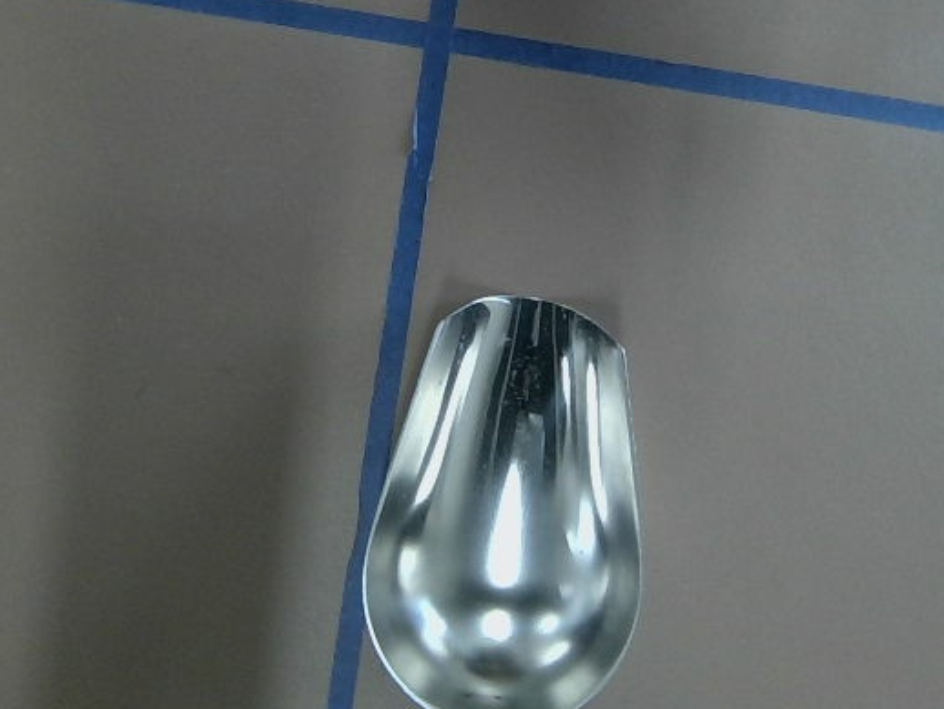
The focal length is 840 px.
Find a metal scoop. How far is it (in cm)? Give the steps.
Position in the image: (502, 573)
Endpoints: (379, 506), (636, 512)
Apparent size = √((636 - 379)² + (512 - 506)²) = 257 px
Physical size ≈ 9.6 cm
Distance from the camera = focal length · physical size / apparent size = 840 · 9.6 / 257 = 31.4 cm
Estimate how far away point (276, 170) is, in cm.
32.2
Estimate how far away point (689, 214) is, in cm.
33.1
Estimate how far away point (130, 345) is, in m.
0.32
